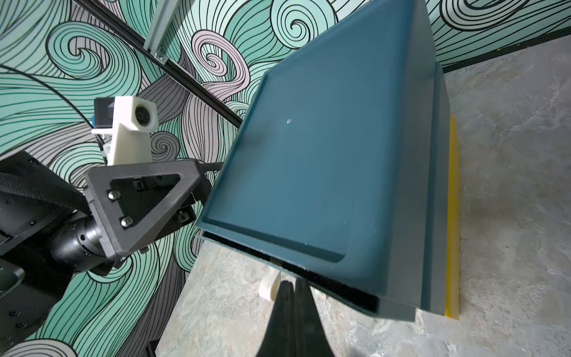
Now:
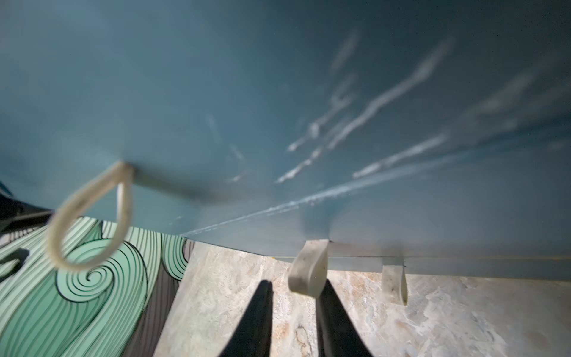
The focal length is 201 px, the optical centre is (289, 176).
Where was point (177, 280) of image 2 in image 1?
[185, 271]
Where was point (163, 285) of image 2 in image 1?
[172, 274]
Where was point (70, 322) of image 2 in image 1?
[94, 299]
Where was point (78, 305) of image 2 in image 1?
[101, 285]
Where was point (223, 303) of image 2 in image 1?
[239, 291]
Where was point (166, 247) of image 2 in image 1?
[177, 242]
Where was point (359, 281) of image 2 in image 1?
hidden
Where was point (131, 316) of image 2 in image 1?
[144, 299]
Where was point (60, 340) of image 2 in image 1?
[85, 314]
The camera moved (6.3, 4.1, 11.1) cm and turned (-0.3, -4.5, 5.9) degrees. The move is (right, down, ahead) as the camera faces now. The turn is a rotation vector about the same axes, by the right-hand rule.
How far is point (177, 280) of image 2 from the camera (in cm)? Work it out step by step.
In image 1: (185, 271)
Lens distortion: small, but non-square pixels can throw off triangulation
Depth ≈ 59.6 cm
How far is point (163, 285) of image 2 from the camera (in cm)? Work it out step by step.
In image 1: (172, 274)
Lens distortion: small, but non-square pixels can throw off triangulation
Depth ≈ 57.5 cm
